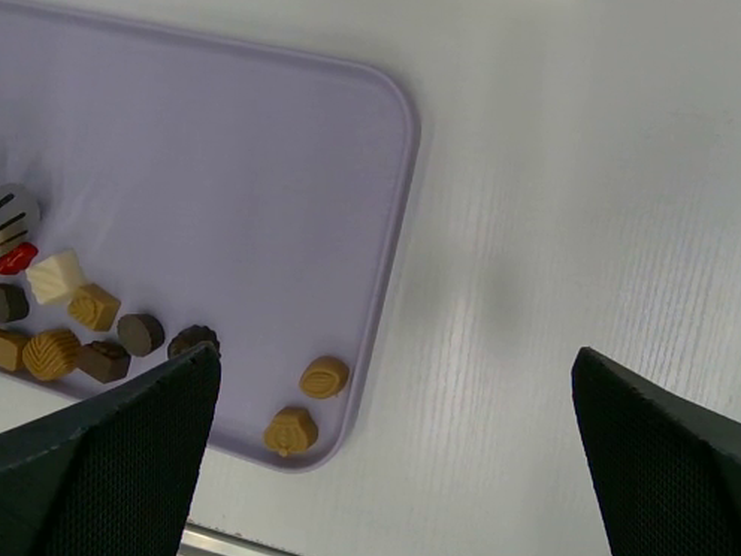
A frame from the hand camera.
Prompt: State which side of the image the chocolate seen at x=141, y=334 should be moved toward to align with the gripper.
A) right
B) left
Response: A) right

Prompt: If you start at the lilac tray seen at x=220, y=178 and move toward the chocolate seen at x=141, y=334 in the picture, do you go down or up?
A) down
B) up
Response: A) down

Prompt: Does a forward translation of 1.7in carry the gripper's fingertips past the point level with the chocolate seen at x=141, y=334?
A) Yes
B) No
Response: B) No

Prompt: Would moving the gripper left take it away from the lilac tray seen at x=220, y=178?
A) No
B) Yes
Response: A) No

